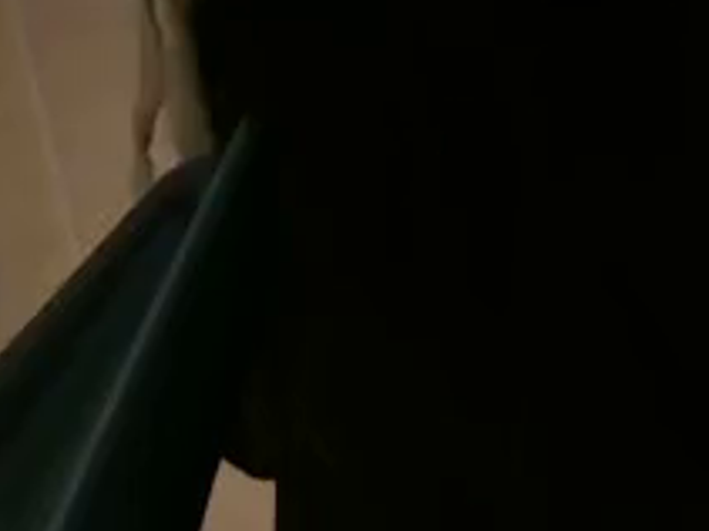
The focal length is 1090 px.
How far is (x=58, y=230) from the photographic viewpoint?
140.7cm

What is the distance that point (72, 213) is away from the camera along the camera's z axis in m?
1.424

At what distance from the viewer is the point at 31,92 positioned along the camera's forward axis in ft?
5.053

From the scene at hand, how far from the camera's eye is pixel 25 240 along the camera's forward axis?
4.592 feet

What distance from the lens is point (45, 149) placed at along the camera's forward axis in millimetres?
1482
